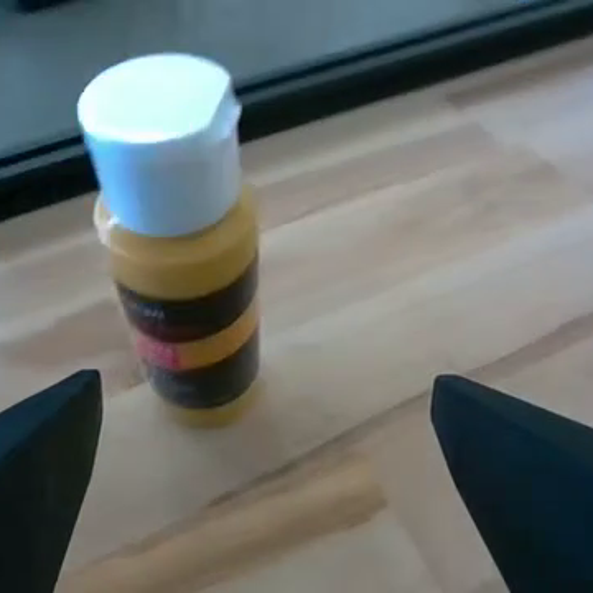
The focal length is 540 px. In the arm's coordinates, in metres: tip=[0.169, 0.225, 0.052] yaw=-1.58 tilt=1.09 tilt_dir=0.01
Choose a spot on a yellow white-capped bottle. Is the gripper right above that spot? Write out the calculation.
Yellow white-capped bottle: pixel (177, 231)
Going straight down, the gripper lands at: (264, 491)
Gap right in the image ≈ -0.017 m
Gap up in the image ≈ 0.015 m
Image right, in the arm's axes = (cos(yaw), sin(yaw)) = (cos(-1.58), sin(-1.58)) = (-0.009, -1.000)
Image up, in the arm's axes = (-sin(yaw), cos(yaw)) = (1.000, -0.009)
Move = gap right × image right + gap up × image up = -0.017 × (-0.009, -1.000) + 0.015 × (1.000, -0.009) = (0.015, 0.017) m
New position = tip + move = (0.169, 0.225) + (0.015, 0.017) = (0.184, 0.242) m
Distance to move = √(0.015² + 0.017²) = 0.023 m
Lined up (within 0.02 m)? 0.023 ≥ 0.02, so no
